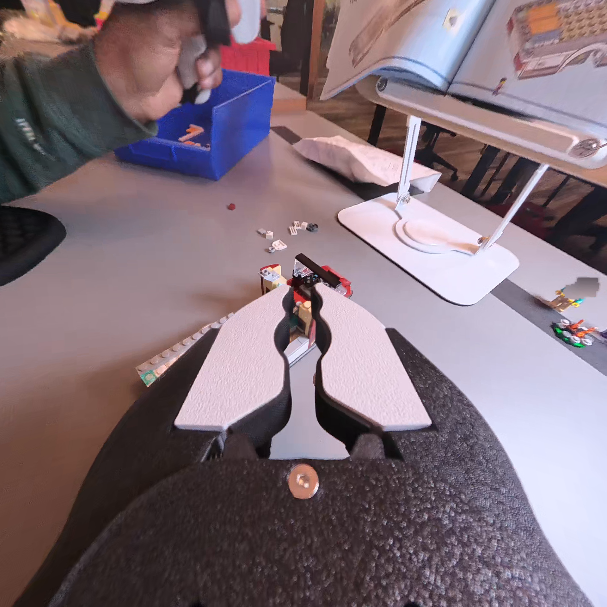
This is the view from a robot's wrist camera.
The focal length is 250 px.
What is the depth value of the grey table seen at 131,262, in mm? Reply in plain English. From where the picture was taken, the grey table seen at 131,262 is about 285 mm away.
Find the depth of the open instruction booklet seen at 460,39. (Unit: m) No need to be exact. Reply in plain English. The camera is separated from the open instruction booklet seen at 460,39 by 0.21 m.
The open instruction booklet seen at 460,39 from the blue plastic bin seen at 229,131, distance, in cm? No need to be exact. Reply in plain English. Measured point to point, the open instruction booklet seen at 460,39 and the blue plastic bin seen at 229,131 are 32 cm apart.
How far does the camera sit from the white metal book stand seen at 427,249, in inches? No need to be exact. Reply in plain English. In this image, the depth of the white metal book stand seen at 427,249 is roughly 13 in.
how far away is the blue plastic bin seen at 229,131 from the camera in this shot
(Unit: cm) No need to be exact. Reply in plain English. The z-distance from the camera to the blue plastic bin seen at 229,131 is 41 cm.
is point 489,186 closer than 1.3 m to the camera no
